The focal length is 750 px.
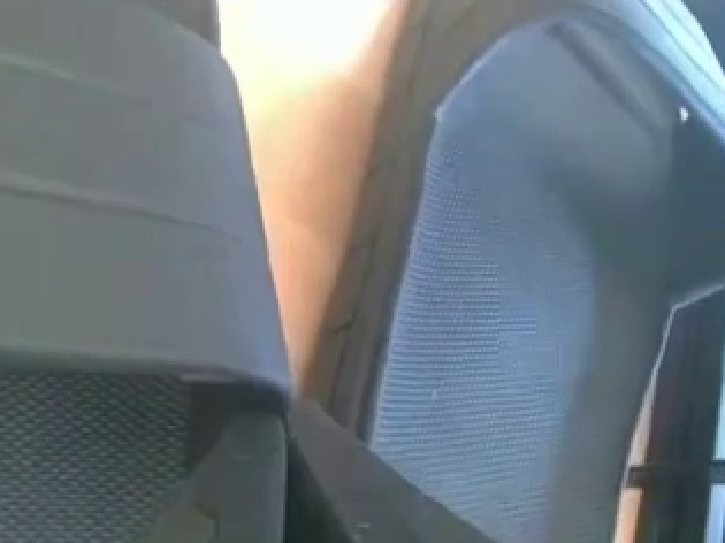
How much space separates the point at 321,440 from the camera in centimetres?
8.7

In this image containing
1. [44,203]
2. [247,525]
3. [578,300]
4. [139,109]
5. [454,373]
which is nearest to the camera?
[247,525]

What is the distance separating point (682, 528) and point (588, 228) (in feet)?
0.293

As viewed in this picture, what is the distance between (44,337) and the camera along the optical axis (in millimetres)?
94

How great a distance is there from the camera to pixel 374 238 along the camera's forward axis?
195 millimetres

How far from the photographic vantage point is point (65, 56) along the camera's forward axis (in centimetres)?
12.2

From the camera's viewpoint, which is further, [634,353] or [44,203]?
[634,353]

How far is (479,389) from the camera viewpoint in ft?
0.643

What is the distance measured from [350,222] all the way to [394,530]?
0.464 ft

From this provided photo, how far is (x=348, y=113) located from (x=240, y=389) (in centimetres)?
12.1

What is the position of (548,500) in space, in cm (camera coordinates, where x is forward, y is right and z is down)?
(20.1, 4.6, 5.9)

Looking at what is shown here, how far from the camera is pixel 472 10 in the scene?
0.208m

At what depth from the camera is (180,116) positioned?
5.10 inches

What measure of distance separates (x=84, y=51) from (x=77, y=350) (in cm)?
5.7

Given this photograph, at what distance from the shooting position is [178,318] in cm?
10.6

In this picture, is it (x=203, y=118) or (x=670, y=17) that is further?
(x=670, y=17)

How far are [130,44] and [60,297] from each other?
0.184 ft

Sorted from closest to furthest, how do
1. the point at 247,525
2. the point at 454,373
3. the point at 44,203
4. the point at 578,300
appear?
the point at 247,525 < the point at 44,203 < the point at 454,373 < the point at 578,300

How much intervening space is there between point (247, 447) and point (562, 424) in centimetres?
14.6

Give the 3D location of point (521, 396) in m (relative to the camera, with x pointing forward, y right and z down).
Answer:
(0.204, 0.040, 0.033)

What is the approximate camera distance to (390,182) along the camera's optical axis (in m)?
0.201

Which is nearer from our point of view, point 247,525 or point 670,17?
point 247,525

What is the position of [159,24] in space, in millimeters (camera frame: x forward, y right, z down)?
(141, -39, -47)
